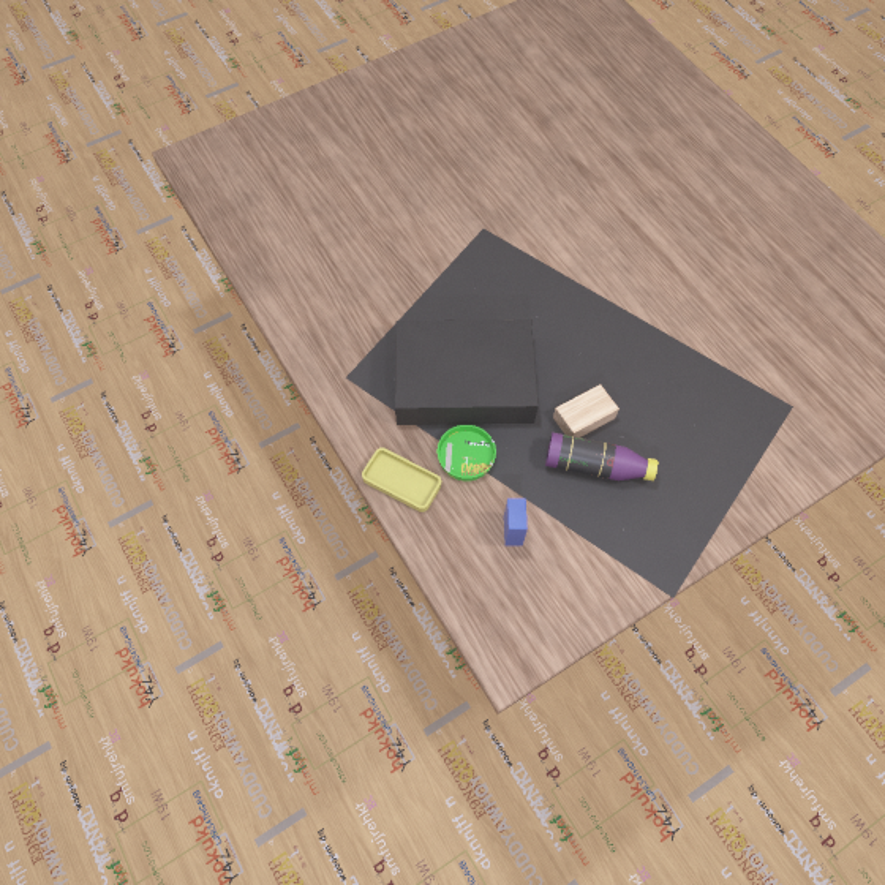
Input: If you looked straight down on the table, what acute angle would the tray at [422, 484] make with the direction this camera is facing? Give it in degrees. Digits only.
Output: 62
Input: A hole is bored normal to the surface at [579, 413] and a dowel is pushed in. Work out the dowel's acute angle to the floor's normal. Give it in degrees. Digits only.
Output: 0
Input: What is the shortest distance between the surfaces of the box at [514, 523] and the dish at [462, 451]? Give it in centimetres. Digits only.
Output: 6.4
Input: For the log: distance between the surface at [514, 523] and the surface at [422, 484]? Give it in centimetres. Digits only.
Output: 16.0
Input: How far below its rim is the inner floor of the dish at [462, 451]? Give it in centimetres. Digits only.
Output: 1.2
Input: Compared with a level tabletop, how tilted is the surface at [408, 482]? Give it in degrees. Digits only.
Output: 0
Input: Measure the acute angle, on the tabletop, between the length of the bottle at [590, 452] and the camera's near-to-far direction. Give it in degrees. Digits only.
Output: 78
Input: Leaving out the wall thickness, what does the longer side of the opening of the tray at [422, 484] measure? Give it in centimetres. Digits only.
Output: 9.8
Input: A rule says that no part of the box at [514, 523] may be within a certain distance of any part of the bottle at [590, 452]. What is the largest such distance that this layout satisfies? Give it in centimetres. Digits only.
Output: 7.7
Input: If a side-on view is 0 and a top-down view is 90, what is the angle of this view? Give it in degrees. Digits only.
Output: 64
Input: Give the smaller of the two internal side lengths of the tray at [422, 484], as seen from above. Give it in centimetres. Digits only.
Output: 4.8
